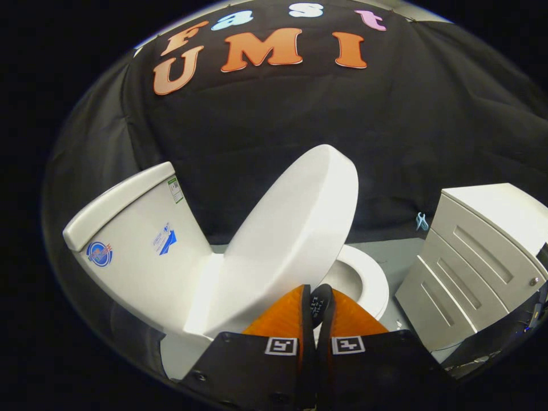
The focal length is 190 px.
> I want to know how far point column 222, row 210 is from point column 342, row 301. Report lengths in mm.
Just about 1120 millimeters.
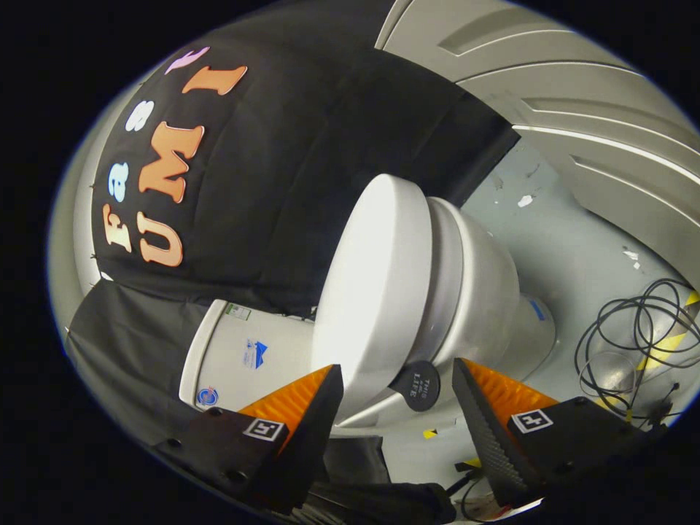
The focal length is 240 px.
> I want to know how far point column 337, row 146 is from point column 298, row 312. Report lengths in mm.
Just about 1124 millimeters.
